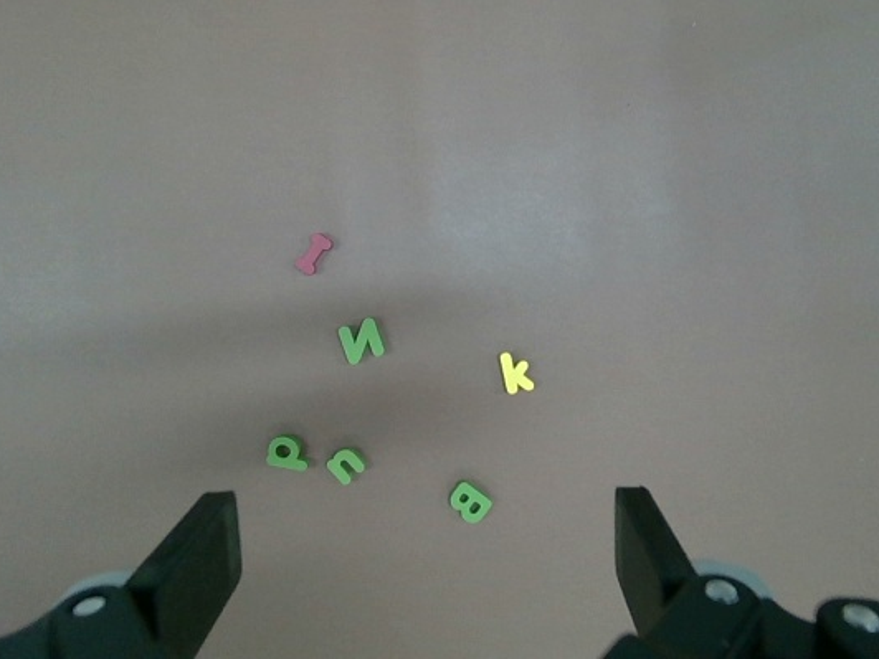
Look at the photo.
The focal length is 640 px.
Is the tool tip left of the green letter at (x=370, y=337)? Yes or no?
no

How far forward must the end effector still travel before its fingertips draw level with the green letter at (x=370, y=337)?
34.1 centimeters

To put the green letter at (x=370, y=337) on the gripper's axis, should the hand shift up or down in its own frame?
down

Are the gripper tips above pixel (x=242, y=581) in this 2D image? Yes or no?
yes

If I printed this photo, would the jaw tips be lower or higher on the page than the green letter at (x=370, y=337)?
lower

